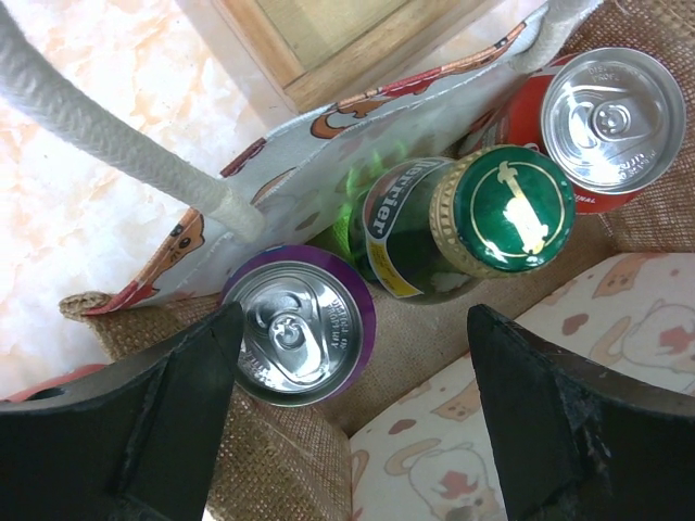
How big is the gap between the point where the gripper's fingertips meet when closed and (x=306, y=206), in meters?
0.054

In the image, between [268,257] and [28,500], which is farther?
[268,257]

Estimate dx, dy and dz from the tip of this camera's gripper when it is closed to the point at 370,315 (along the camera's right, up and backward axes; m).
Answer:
(0.006, -0.001, -0.012)

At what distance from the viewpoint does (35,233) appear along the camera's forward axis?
26.7 centimetres

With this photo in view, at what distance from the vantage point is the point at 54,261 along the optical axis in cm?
26.8

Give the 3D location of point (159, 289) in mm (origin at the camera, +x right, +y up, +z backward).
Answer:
(-60, -9, -130)

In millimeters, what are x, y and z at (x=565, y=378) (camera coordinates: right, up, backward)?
(41, -23, -82)

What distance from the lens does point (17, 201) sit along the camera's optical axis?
0.267 meters

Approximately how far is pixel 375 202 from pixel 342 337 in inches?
1.98

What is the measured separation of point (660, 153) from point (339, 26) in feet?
0.640

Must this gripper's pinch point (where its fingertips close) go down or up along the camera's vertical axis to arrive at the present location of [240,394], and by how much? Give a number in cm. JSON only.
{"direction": "down", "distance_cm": 2.8}

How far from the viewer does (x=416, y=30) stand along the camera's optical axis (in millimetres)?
217

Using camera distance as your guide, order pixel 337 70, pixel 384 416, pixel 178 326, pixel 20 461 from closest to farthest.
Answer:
pixel 20 461
pixel 178 326
pixel 337 70
pixel 384 416

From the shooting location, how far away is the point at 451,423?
0.218m

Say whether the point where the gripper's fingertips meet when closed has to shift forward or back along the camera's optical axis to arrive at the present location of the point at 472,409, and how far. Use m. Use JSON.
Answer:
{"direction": "forward", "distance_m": 0.078}

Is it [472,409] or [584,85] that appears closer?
[584,85]

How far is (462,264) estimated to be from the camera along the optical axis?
0.090 metres

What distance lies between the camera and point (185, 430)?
102mm

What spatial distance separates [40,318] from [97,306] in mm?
198

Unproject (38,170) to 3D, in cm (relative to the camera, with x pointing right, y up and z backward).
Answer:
(-20.0, 5.7, -26.7)

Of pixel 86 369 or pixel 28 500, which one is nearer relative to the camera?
pixel 28 500

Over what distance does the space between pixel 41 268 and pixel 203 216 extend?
0.217 m

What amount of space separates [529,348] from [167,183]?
0.306ft

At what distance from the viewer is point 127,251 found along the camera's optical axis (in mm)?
268

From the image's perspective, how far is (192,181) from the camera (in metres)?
0.106

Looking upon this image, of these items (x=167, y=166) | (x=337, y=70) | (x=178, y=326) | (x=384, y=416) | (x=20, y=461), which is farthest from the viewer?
(x=384, y=416)

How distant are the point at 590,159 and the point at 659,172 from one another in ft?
0.084
